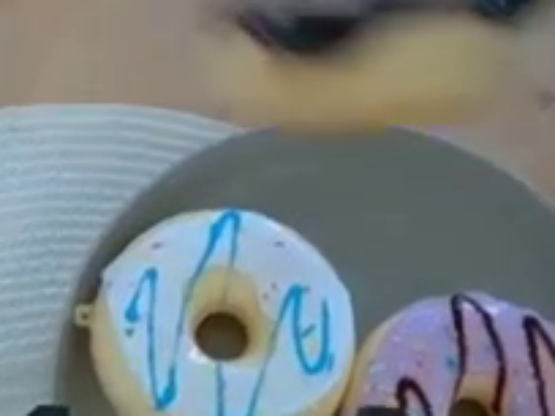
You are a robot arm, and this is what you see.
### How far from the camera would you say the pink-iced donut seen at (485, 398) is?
290 mm

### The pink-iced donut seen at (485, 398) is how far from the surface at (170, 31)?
180 mm

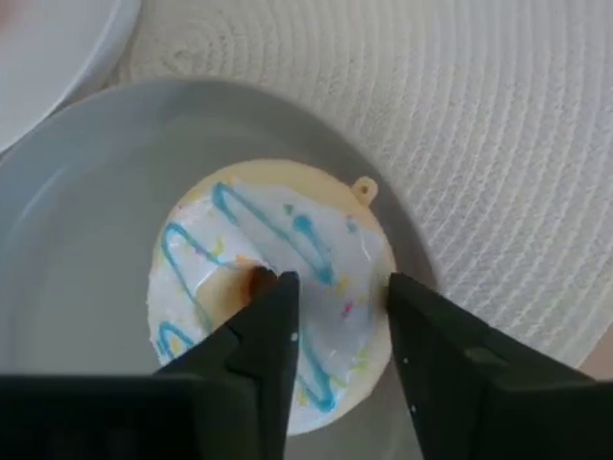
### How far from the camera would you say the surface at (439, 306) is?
83 mm

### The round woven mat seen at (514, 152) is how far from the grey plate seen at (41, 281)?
195 mm

